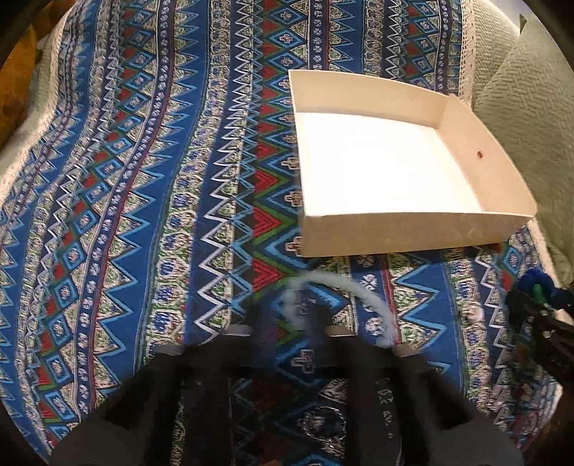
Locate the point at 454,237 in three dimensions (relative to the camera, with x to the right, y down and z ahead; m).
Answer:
(0.113, 0.002, 0.117)

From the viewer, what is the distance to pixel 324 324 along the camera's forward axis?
9.6 cm

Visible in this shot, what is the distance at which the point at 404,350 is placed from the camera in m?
0.07

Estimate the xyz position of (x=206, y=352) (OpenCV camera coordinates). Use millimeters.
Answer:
(-31, 46, 73)

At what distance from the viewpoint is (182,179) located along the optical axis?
16.9cm

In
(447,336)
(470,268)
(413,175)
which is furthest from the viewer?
(413,175)

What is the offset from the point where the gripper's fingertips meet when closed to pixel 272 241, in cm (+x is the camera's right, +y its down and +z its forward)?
(-0.9, -3.0, 1.1)

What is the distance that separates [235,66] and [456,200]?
295 millimetres

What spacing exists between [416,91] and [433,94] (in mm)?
25

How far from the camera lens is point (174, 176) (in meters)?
0.17

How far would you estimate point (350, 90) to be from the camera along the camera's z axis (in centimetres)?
18.9

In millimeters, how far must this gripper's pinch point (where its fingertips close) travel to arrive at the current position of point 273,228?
43

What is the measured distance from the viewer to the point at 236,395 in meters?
0.09

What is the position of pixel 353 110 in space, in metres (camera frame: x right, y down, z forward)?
(0.076, -0.138, 0.211)

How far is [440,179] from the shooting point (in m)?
0.17

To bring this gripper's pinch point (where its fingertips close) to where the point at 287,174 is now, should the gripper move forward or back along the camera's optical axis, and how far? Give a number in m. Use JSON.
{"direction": "forward", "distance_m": 0.040}

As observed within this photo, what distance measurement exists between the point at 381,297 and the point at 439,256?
0.06m

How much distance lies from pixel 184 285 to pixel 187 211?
58 mm

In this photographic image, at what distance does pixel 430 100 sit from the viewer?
0.600 ft

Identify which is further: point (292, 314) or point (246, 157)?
point (246, 157)

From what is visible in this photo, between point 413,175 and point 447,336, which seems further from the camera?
point 413,175

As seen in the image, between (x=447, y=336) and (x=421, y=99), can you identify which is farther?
(x=421, y=99)

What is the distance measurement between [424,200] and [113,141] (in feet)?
1.15

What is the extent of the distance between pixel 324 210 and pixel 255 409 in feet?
0.36

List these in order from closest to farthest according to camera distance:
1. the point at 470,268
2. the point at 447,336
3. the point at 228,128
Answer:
1. the point at 447,336
2. the point at 470,268
3. the point at 228,128

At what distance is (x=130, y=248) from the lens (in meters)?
0.14

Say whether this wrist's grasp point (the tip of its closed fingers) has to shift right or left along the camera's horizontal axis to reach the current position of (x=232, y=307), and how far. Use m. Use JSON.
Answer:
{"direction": "left", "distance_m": 0.031}
